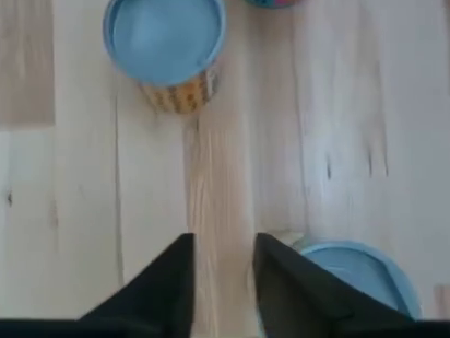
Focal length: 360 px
1. What horizontal-and-vertical displacement aligns the gripper with the blue-topped can located at (x=164, y=24)?
left 26 mm, then up 72 mm
2. Forward distance along the gripper's axis, fingertips to the blue-topped can located at (x=164, y=24)?
~108 mm
